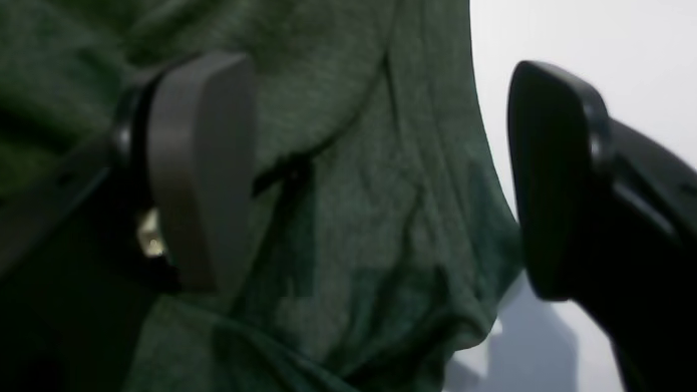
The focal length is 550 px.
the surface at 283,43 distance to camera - 197 millimeters
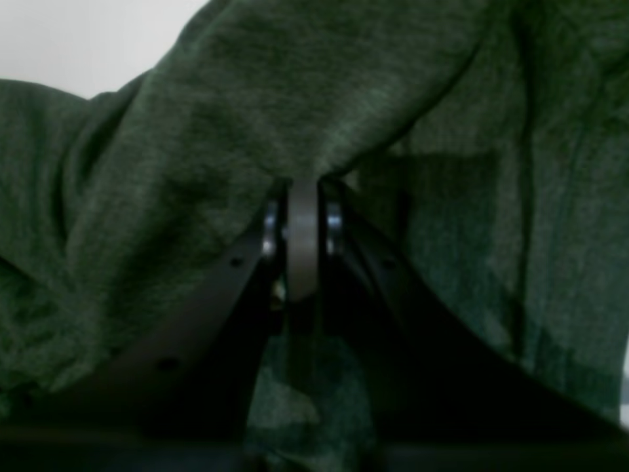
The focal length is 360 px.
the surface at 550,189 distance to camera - 109 millimeters
